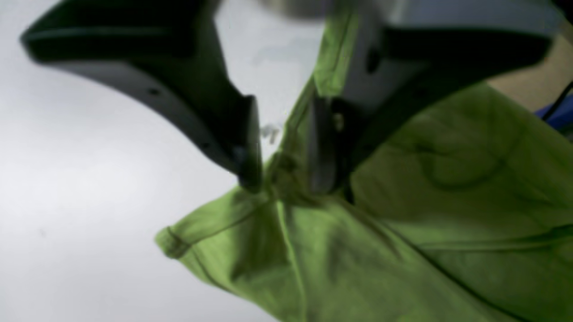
<question>What is the distance between the camera and pixel 99,197?</question>
<answer>That's 15.8cm.</answer>
<question>how far away is pixel 74,108 from the camera in this shot</question>
<answer>Somewhere near 17.4cm.</answer>
<question>depth of pixel 72,110</question>
<answer>17.4cm or so.</answer>
<question>Check the photo: how much farther is pixel 33,78 than pixel 12,228?</question>
<answer>3.1cm behind.</answer>
